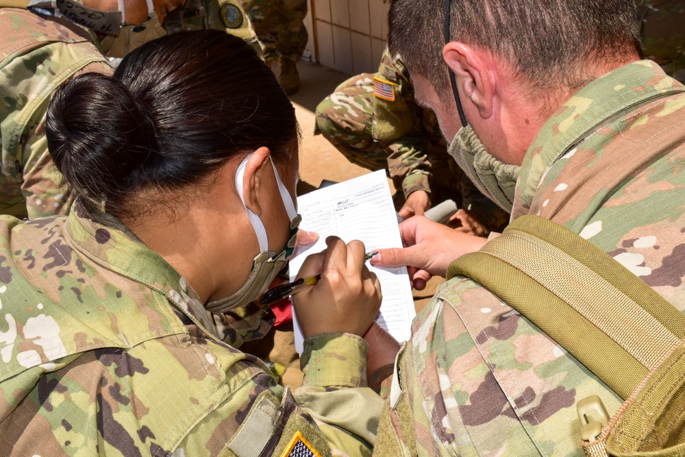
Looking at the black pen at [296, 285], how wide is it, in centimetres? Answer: ~1.1 centimetres.
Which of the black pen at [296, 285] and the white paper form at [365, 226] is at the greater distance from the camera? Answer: The white paper form.
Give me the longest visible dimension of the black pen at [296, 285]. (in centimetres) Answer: ~13.9 centimetres.
